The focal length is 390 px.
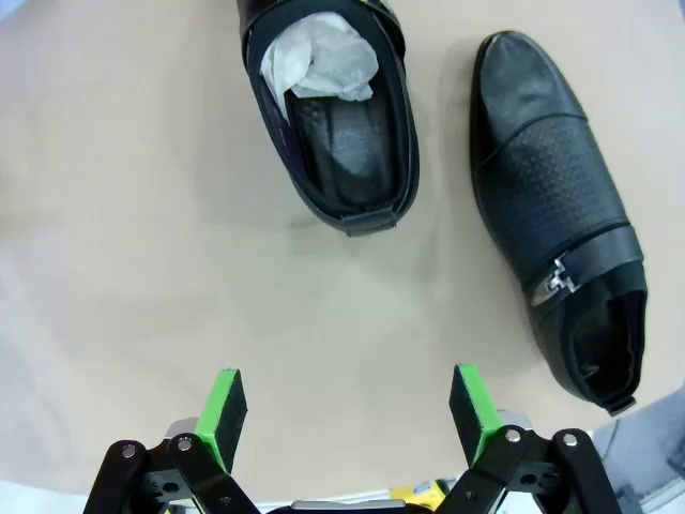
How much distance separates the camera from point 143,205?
0.277 meters

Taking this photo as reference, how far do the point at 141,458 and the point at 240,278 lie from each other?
0.714ft

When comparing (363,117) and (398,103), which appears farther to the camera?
(363,117)

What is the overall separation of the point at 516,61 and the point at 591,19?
0.341 feet

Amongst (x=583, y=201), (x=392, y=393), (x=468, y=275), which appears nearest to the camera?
(x=583, y=201)

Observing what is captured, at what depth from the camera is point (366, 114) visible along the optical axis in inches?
8.43

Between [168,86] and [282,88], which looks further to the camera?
[168,86]

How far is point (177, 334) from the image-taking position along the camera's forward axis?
31.4 centimetres

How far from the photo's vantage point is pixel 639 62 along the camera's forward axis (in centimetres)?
22.1

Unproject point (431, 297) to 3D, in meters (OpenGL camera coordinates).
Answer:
(0.069, -0.025, -0.296)

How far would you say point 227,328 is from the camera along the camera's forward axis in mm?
310

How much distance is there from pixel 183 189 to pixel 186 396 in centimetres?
19.7

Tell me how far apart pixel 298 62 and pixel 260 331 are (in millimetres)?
208

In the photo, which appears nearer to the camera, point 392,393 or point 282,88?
point 282,88

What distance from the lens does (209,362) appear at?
0.323 metres

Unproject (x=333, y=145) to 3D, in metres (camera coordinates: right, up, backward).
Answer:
(-0.005, 0.069, -0.217)

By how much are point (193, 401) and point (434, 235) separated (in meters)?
0.267

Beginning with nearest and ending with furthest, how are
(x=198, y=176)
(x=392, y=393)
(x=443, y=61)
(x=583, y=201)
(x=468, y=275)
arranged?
(x=583, y=201) → (x=443, y=61) → (x=198, y=176) → (x=468, y=275) → (x=392, y=393)

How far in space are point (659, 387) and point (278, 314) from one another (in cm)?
43.5

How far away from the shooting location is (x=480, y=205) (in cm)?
26.5

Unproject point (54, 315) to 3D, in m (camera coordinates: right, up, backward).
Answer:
(-0.293, -0.052, -0.315)

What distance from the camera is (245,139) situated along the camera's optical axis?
260 millimetres

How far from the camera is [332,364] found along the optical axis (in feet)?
1.045
